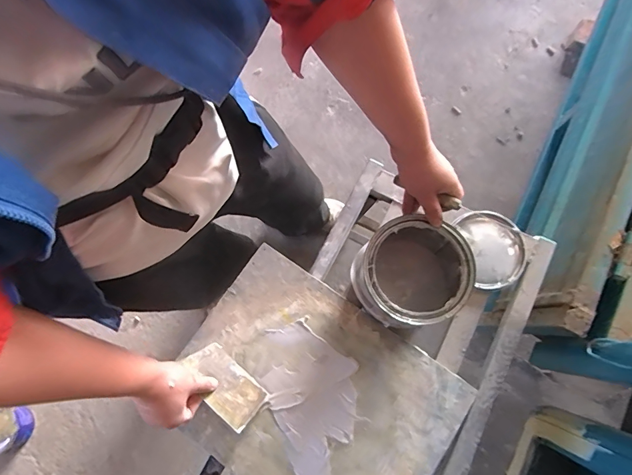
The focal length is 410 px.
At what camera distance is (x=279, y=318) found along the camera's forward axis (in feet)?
2.287

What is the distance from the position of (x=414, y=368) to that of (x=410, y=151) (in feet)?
1.224

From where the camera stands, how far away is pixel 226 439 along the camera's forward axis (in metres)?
0.654

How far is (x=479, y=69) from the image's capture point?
5.455 ft

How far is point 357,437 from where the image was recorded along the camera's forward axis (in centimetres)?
64.8

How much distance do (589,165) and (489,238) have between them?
0.462 m

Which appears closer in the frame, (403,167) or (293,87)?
(403,167)

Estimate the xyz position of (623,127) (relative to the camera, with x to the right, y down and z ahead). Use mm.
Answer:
(665, -239, 876)

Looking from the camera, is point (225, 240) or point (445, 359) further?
point (225, 240)

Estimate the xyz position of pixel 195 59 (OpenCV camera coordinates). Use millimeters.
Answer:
(-81, -118, 270)

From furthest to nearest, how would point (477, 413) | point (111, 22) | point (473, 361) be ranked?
1. point (473, 361)
2. point (477, 413)
3. point (111, 22)

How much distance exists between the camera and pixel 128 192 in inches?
14.33

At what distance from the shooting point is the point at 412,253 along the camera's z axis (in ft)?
2.401

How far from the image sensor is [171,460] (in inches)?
51.32

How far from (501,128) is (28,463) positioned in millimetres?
2043

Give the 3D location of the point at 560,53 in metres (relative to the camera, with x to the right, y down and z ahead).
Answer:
(1.033, -0.776, 1.713)

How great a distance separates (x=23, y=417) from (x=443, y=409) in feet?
4.351

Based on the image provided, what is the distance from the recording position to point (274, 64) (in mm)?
1633

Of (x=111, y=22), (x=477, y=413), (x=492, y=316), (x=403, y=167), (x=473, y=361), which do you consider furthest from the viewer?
(x=473, y=361)

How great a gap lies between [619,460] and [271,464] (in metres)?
0.547

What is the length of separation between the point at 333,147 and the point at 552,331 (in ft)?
3.375

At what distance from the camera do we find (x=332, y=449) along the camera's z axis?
64.5 cm

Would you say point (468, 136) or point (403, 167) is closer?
point (403, 167)
